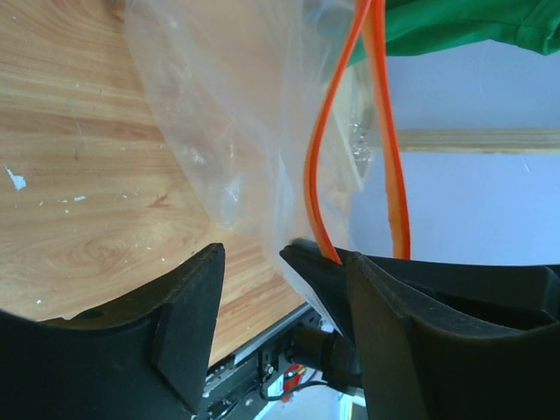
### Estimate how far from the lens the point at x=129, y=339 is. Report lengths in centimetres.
6

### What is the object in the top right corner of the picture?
A piece of green fabric

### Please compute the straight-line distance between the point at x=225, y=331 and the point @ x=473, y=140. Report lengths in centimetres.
52

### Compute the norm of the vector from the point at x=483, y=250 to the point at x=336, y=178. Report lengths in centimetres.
33

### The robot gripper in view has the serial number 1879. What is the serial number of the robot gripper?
The robot gripper's serial number is 1879.

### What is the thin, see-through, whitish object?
It looks like a clear plastic bag or sheet.

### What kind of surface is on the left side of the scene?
It is a light brown surface with a wood grain and a few pale marks.

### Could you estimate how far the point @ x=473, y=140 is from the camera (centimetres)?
60

